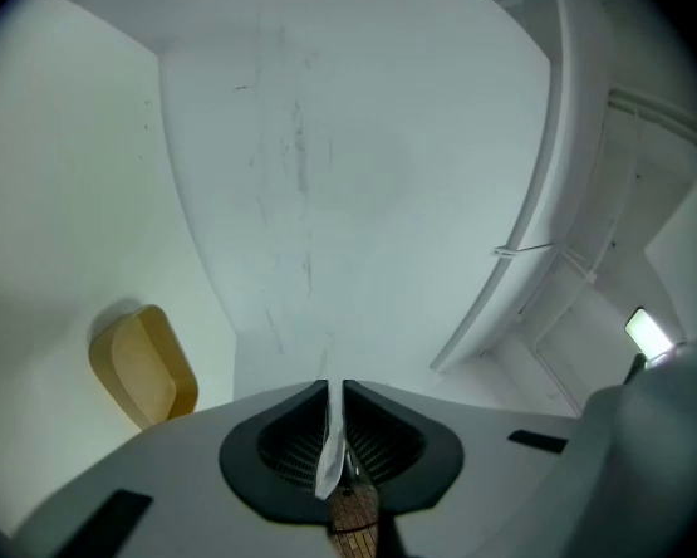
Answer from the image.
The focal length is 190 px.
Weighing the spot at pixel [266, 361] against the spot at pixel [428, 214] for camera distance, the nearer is the spot at pixel [428, 214].
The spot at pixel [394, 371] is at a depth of 136.9 centimetres.
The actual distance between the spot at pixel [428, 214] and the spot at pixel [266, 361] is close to 86.9 centimetres.
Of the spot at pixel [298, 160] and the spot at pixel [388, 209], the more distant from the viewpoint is the spot at pixel [388, 209].
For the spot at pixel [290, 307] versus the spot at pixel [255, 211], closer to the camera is the spot at pixel [255, 211].
